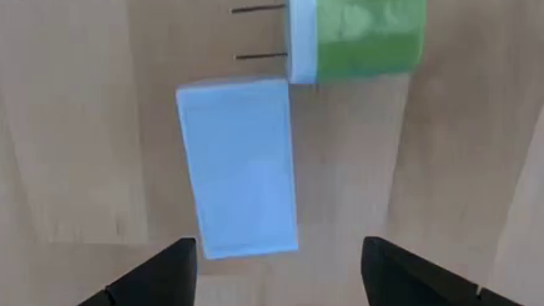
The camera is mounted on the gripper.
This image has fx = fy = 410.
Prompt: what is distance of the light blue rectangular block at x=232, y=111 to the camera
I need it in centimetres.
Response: 12.6 centimetres.

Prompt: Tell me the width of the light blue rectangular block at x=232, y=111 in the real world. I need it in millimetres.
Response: 34 millimetres.

